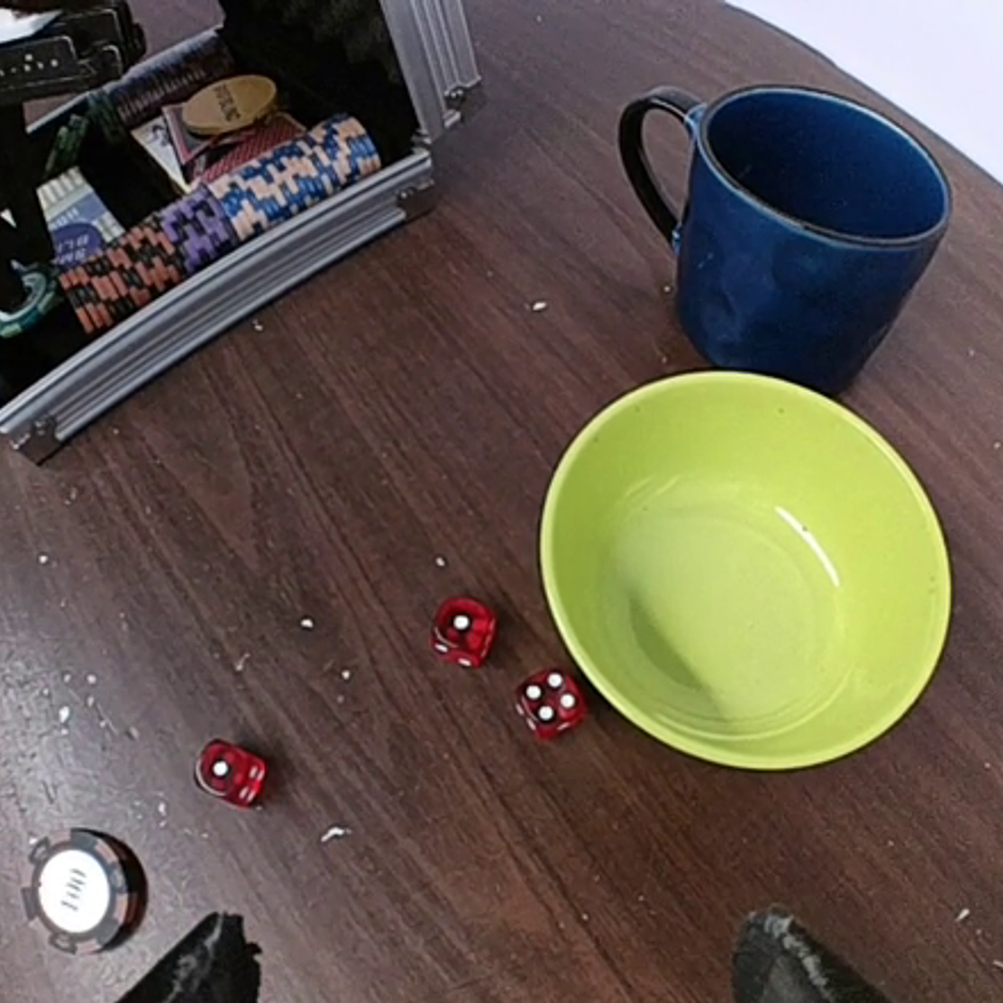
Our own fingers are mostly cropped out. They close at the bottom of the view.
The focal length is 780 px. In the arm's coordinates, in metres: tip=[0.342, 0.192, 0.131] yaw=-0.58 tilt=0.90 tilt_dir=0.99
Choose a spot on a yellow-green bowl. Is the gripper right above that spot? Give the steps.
Yellow-green bowl: pixel (744, 564)
Spot straight below the gripper: (501, 937)
Gap right in the image ~ 0.077 m
Gap up in the image ~ 0.104 m
Image right, in the arm's axes = (cos(yaw), sin(yaw)) = (cos(-0.58), sin(-0.58)) = (0.836, -0.548)
Image up, in the arm's axes = (-sin(yaw), cos(yaw)) = (0.548, 0.836)
Move = gap right * image right + gap up * image up = 0.077 * (0.836, -0.548) + 0.104 * (0.548, 0.836) = (0.121, 0.045) m
Goal = tip + move = (0.342, 0.192) + (0.121, 0.045) = (0.463, 0.237) m
Length of the move = sqrt(0.121**2 + 0.045**2) = 0.129 m
Lined up (within 0.02 m)? 0.129 >= 0.02, so no
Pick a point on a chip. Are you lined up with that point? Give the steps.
Chip: pixel (87, 878)
Spot straight below the gripper: (501, 937)
Gap right in the image ~ -0.126 m
Gap up in the image ~ 0.010 m
Image right, in the arm's axes = (cos(yaw), sin(yaw)) = (cos(-0.58), sin(-0.58)) = (0.836, -0.548)
Image up, in the arm's axes = (-sin(yaw), cos(yaw)) = (0.548, 0.836)
Move = gap right * image right + gap up * image up = -0.126 * (0.836, -0.548) + 0.010 * (0.548, 0.836) = (-0.100, 0.077) m
Goal = tip + move = (0.342, 0.192) + (-0.100, 0.077) = (0.242, 0.269) m
Length of the move = sqrt((-0.100)**2 + 0.077**2) = 0.126 m
Lined up (within 0.02 m)? 0.126 >= 0.02, so no
